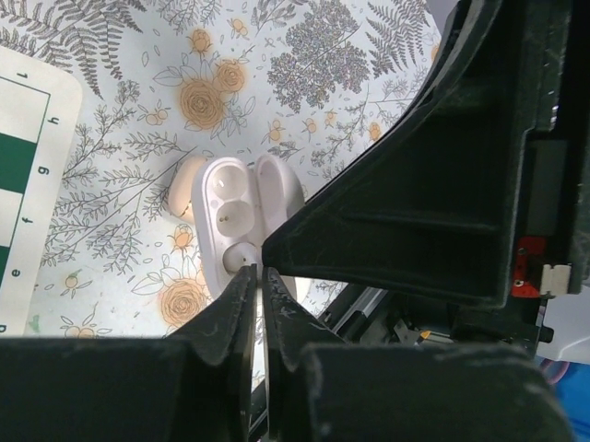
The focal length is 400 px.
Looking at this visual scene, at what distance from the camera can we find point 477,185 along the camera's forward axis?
0.415ft

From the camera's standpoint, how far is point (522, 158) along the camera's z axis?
11.4 centimetres

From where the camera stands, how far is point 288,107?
39.7cm

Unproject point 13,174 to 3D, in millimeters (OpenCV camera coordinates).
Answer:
(-192, -32, 254)

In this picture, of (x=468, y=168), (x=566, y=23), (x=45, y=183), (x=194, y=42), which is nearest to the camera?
(x=566, y=23)

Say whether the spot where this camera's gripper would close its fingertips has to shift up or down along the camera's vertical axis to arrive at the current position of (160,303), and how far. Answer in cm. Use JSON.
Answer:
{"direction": "down", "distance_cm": 4.6}

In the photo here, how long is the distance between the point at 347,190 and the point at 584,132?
0.216ft

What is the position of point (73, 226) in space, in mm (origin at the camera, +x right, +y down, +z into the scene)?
(-162, 4, 276)

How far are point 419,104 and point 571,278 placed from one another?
0.066 meters

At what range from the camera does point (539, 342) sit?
1.151ft

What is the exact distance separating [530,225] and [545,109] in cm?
3.4

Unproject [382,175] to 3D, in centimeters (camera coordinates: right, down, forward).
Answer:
(2.9, -1.5, 13.4)

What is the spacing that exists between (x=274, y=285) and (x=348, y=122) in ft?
1.171

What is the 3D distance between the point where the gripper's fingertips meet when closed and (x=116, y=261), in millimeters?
190

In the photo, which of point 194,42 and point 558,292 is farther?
point 194,42

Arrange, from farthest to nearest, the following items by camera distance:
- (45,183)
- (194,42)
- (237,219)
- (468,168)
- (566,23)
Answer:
(194,42)
(45,183)
(237,219)
(468,168)
(566,23)

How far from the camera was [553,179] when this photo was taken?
11.9 cm

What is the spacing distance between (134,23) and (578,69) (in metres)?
0.309

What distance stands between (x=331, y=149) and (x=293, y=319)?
0.352 metres

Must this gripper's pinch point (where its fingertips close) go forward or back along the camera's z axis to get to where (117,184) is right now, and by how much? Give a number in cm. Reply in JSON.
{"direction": "forward", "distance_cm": 14.8}

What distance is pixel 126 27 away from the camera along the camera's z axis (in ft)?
1.003

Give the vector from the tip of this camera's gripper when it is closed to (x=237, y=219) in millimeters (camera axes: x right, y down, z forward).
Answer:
(-10, -21, 12)

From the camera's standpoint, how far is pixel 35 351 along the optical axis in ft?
0.104

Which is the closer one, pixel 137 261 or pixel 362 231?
pixel 362 231

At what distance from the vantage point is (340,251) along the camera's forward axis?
143 mm

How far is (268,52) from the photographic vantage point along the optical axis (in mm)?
386

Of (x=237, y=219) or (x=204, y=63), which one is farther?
(x=204, y=63)
